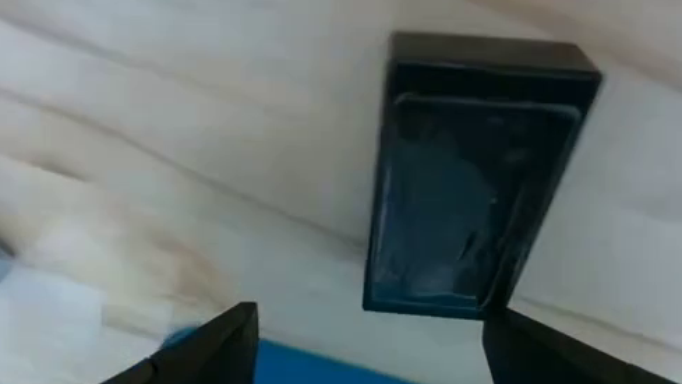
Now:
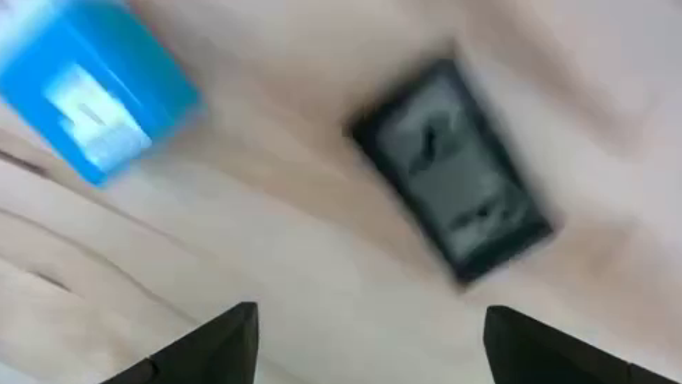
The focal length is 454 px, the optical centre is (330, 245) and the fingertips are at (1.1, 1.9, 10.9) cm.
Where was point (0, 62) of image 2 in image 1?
out of view
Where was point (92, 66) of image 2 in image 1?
out of view
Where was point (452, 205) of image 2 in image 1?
out of view
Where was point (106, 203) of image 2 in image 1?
[78, 37]
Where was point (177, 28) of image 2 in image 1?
out of view
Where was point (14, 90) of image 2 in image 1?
out of view
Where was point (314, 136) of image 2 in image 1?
out of view
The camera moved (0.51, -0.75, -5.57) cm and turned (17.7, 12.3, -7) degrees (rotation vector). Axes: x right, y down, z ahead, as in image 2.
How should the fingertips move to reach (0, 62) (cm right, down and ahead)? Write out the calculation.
Match in image 1: out of view, so can't triangulate
Estimated depth: about 9.5 cm
Right of the camera: about -7.0 cm
Down from the camera: about -3.9 cm
Offset = (right, down, depth) - fingertips = (-7.0, -3.9, 9.5) - (1.1, 1.9, 10.9) = (-8.1, -5.8, -1.4) cm
Between the fingers? no
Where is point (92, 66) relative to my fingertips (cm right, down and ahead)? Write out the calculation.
Match in image 1: out of view, so can't triangulate
Estimated depth: about 9.5 cm
Right of the camera = (x - centre x) * depth / focal length = (92 - 330) * 9.5 / 454 = -5.0 cm
Down from the camera = (y - centre y) * depth / focal length = (66 - 245) * 9.5 / 454 = -3.7 cm
Offset = (right, down, depth) - fingertips = (-5.0, -3.7, 9.5) - (1.1, 1.9, 10.9) = (-6.1, -5.6, -1.4) cm
Between the fingers? no
